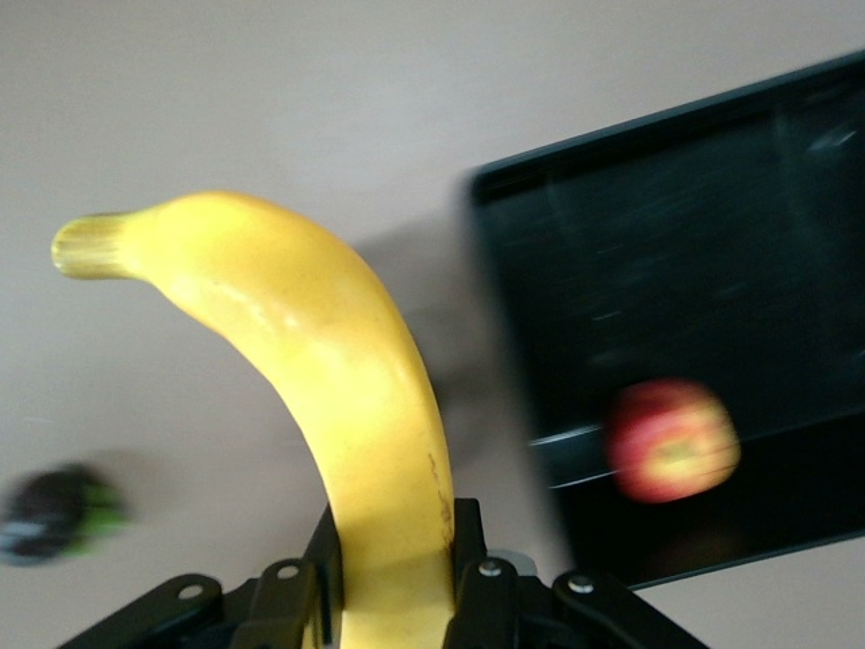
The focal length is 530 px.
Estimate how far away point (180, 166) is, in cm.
33.5
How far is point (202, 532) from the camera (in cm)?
39.8
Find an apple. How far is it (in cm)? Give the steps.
Location: (671, 433)
Edges: (655, 378), (684, 496)
Span in pixels = sqrt((684 - 655)^2 + (496 - 378)^2) = 122 px
Real span ≈ 7.4 cm
Distance from the camera = focal length * real span / span in pixels = 530 * 7.4 / 122 = 32.1 cm
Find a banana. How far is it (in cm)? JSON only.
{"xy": [260, 273], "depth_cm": 12.1}
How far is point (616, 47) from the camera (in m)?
0.314
